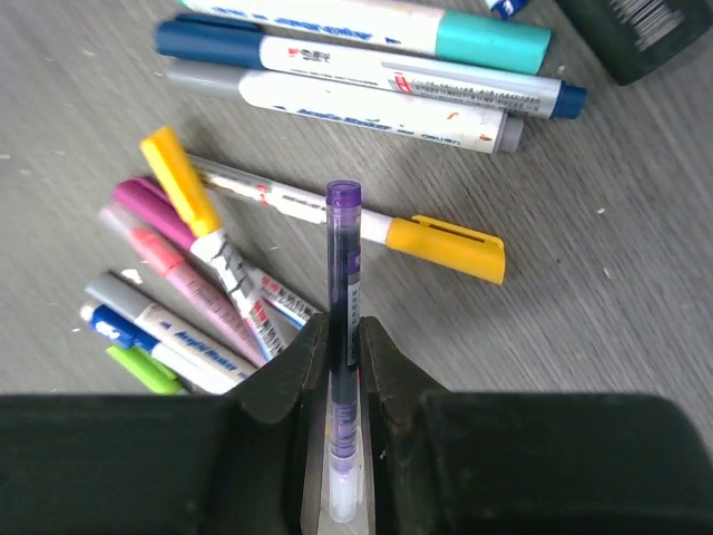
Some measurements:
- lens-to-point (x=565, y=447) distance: 32 millimetres
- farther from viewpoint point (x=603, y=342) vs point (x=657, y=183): Point (x=603, y=342)
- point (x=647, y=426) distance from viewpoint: 33 millimetres
